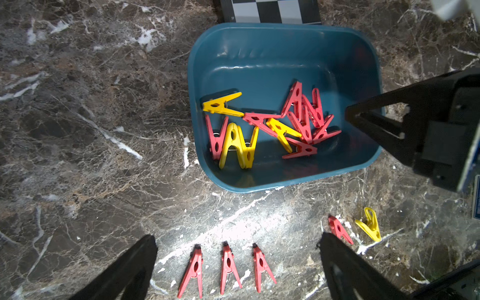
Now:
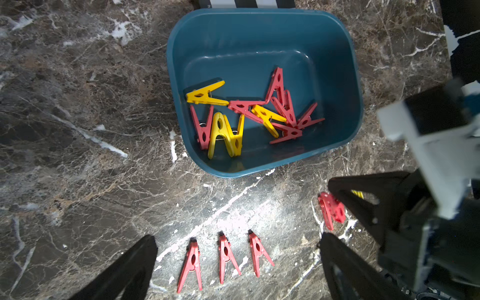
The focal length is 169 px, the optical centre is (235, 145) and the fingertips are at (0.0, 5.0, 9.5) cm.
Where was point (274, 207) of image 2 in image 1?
[281, 223]
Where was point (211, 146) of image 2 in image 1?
[223, 156]
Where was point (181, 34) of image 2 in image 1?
[204, 45]
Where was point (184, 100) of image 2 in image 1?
[200, 108]
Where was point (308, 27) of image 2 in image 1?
[332, 43]
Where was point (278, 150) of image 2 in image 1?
[291, 167]
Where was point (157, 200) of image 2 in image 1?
[166, 203]
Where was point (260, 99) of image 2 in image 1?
[276, 113]
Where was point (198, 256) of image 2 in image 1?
[201, 264]
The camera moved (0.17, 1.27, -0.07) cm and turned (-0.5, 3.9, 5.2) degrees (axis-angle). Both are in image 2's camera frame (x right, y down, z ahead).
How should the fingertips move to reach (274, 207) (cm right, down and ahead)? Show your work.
In image 1: (281, 223)
Lens distortion: small
With the camera's turn undone = (281, 223) rotated by (0.5, -3.9, -5.2) degrees = (275, 216)
Parallax in y = 216 - 207 = 9 px, too small to triangulate
Depth by eye ≈ 26.2 cm
Right of the camera ≈ 6.0 cm
Down from the camera ≈ 9.0 cm
Offset = (right, down, depth) - fingertips = (6.0, 9.0, 26.2) - (0.0, 5.0, 9.5) = (6.0, 4.0, 16.7) cm
Between the fingers? no
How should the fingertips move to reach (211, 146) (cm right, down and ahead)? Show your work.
In image 1: (223, 156)
Lens distortion: small
With the camera's turn undone = (223, 156) rotated by (0.5, -3.9, -5.2) degrees = (212, 156)
Parallax in y = 156 - 146 = 10 px
Pixels from centre = 156 - 145 = 11 px
Depth = (focal length · move down - pixels from centre · move ahead) / parallax = (169 · 1.27 - 11 · (-0.07)) / 10 = (214.63 - (-0.77)) / 10 = 215.4 / 10 = 21.5 cm
Right of the camera = (x - centre x) · depth / focal length = (211 - 235) · 21.5 / 169 = -3.1 cm
Down from the camera = (y - centre y) · depth / focal length = (146 - 145) · 21.5 / 169 = 0.1 cm
Offset = (right, down, depth) - fingertips = (-3.1, 0.1, 21.5) - (0.0, 5.0, 9.5) = (-3.1, -4.9, 12.0) cm
Between the fingers? no
